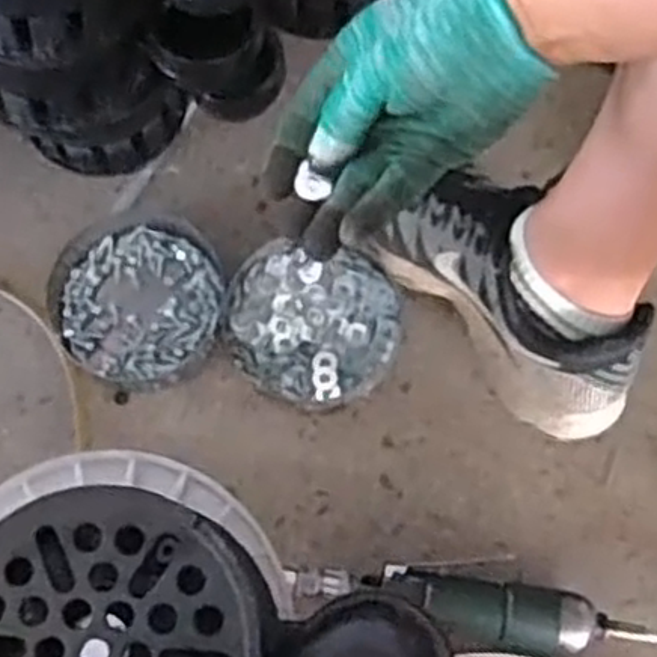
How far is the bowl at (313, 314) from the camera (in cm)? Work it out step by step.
Endpoints: (223, 325), (402, 324)
Real size ≈ 13.6 cm
Apparent size = sqrt((402 - 223)^2 + (325 - 324)^2) = 179 px
Focal length ≈ 1000 px
Depth = focal length * real size / apparent size = 1000 * 13.6 / 179 = 76.0 cm
